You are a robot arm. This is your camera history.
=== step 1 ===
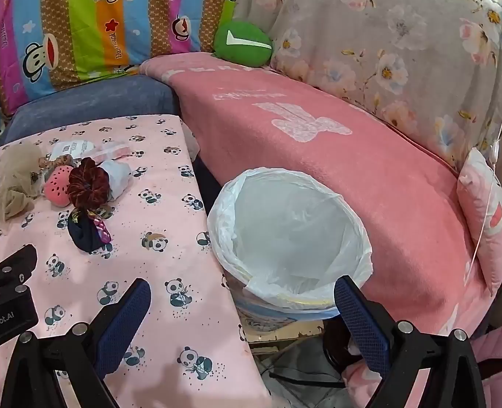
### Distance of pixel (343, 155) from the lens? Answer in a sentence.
It's roughly 49.2 cm from the lens.

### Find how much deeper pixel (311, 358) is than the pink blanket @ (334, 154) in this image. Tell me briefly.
Estimated 33.2 cm.

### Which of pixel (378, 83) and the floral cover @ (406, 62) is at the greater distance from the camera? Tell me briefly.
Pixel (378, 83).

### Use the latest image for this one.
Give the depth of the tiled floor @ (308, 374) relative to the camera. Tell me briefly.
75.7 cm from the camera.

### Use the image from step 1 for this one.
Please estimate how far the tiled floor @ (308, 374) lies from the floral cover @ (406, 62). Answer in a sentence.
It comes to 137.6 cm.

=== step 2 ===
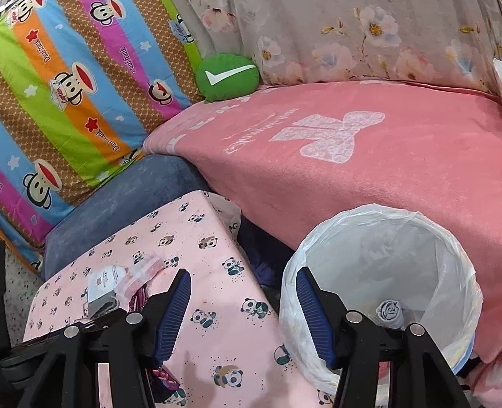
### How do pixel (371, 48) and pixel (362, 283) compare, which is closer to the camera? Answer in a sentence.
Pretty sure it's pixel (362, 283).

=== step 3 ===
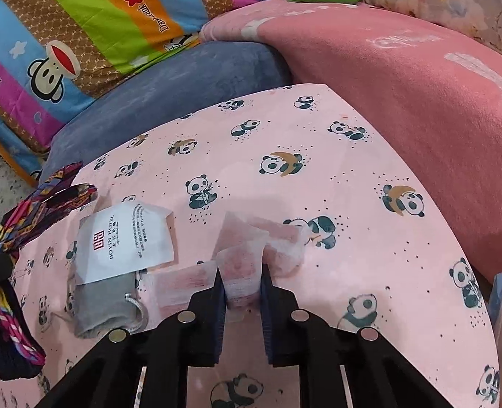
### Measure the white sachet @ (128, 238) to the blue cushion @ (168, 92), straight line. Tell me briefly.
Around 41.3 cm, point to point.

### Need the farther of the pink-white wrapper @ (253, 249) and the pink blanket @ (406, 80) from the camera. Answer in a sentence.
The pink blanket is further away.

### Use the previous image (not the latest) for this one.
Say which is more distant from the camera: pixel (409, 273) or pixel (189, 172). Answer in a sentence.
The farther one is pixel (189, 172).

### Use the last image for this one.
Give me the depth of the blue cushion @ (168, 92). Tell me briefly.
Somewhere near 44.5 cm.

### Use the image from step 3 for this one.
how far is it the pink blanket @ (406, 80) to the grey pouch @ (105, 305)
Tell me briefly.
Close to 41.5 cm.

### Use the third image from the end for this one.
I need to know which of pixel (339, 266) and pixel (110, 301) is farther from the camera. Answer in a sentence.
It would be pixel (339, 266).

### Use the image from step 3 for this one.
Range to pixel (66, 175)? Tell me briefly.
Around 14.2 cm.

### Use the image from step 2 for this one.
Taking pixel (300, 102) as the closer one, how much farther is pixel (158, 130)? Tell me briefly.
About 33.0 cm further away.

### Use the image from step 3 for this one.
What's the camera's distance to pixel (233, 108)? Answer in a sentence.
It's about 26.9 cm away.

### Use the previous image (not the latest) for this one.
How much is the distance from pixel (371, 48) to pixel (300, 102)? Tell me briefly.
Around 40.6 cm, point to point.

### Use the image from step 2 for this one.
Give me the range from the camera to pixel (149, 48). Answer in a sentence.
That's 87.7 cm.

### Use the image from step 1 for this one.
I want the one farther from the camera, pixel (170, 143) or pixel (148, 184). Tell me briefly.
Probably pixel (170, 143).

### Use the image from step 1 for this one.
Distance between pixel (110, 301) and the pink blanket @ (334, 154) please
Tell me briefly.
Best guess: 49.9 cm.

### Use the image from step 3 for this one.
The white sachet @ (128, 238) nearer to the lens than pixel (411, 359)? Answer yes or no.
no

